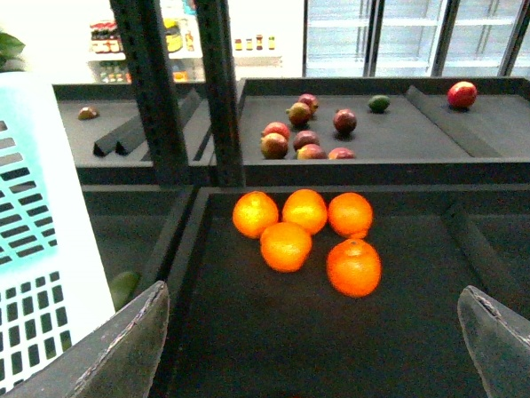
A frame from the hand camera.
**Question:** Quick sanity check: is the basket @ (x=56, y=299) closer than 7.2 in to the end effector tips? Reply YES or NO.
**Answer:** NO

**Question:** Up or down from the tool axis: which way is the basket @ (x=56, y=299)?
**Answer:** down

